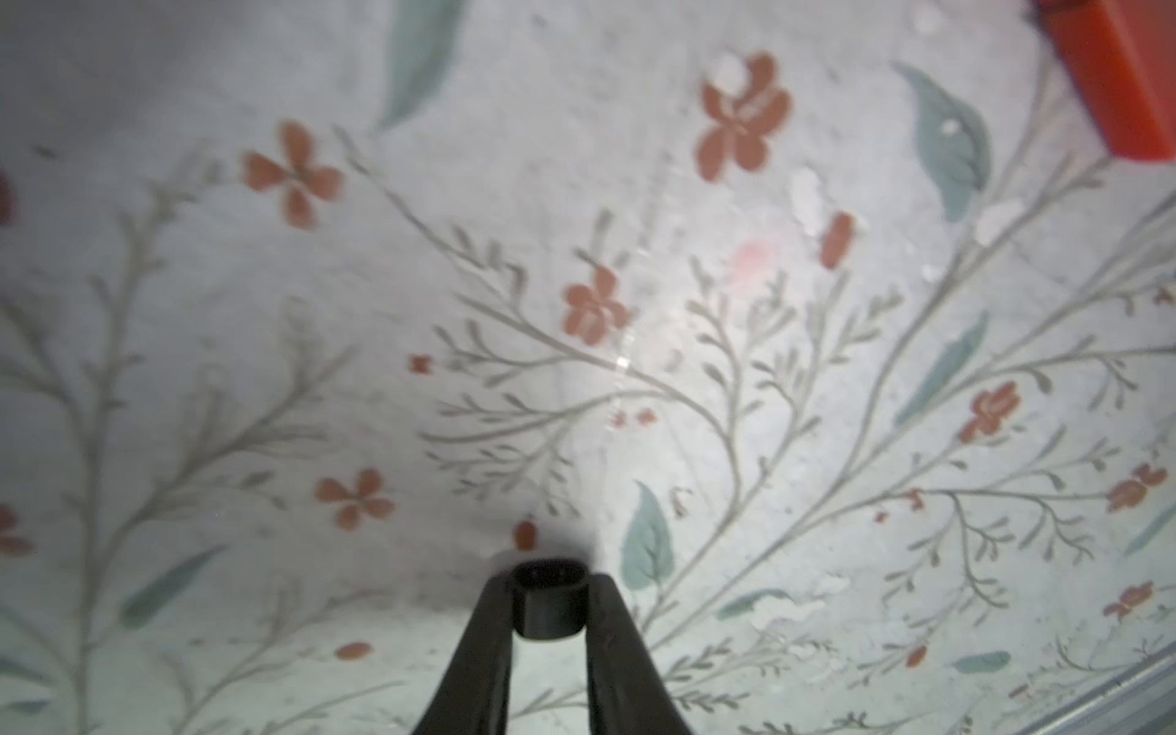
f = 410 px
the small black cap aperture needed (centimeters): 1.6
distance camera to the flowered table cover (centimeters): 7.0
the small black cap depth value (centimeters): 8.7
